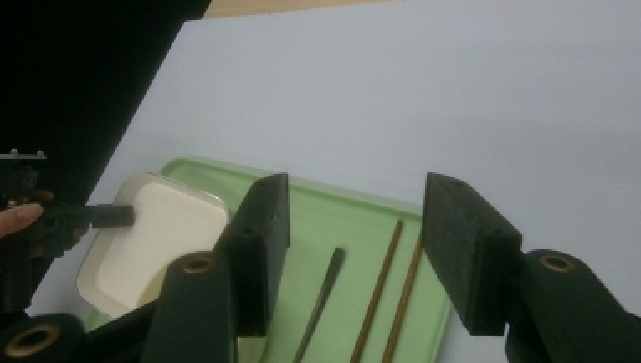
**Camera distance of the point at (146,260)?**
39.9 cm

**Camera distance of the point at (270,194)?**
9.1 cm

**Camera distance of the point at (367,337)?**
26.7 cm

